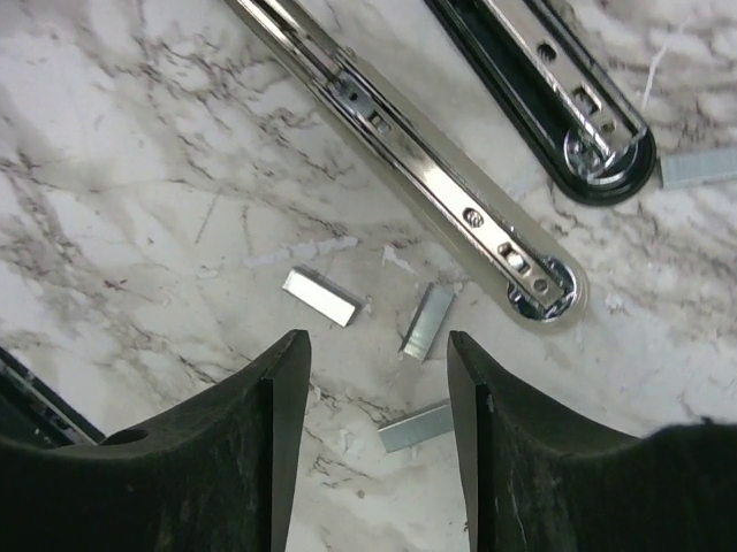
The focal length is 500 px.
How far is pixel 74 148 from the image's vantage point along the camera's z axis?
0.280 meters

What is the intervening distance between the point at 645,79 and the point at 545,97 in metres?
0.047

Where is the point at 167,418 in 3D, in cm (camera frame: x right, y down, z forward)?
(-3.4, 2.5, 8.8)

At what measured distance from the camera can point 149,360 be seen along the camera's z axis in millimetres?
274

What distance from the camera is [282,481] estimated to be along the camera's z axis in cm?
11.3

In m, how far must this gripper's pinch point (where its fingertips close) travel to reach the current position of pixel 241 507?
0.072

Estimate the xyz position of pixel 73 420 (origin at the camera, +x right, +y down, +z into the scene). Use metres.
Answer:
(-0.166, 0.082, 0.290)

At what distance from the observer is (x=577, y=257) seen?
0.212 metres

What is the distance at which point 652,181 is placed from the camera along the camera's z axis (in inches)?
7.95

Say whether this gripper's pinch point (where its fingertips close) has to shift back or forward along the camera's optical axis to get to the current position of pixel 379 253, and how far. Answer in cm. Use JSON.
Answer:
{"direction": "forward", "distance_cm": 8.7}

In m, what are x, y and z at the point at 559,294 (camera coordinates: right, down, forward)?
(0.074, 0.007, 0.189)

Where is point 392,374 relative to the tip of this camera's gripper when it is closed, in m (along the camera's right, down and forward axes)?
(0.008, 0.027, 0.088)

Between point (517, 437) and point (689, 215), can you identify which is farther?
point (689, 215)

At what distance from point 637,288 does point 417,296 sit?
9.5cm

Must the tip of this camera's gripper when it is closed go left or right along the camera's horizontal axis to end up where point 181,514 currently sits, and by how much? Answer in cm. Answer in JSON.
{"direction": "left", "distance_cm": 2.7}

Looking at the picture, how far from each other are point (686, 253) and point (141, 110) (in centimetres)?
27.1

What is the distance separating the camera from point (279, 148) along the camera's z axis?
0.247 metres

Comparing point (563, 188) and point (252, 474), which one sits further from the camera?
point (563, 188)

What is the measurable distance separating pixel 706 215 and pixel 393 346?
146 mm

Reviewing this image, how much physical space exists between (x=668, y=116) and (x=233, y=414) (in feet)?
0.677

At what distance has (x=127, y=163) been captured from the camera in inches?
10.68

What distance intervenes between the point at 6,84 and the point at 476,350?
1.021ft

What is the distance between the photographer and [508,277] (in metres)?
0.194

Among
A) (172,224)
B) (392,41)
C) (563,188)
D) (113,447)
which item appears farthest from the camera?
(172,224)

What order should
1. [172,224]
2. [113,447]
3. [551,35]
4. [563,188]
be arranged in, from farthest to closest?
[172,224] > [563,188] > [551,35] > [113,447]

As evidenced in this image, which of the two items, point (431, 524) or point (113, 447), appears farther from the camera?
point (431, 524)

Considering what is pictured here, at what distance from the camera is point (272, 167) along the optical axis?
24.8cm
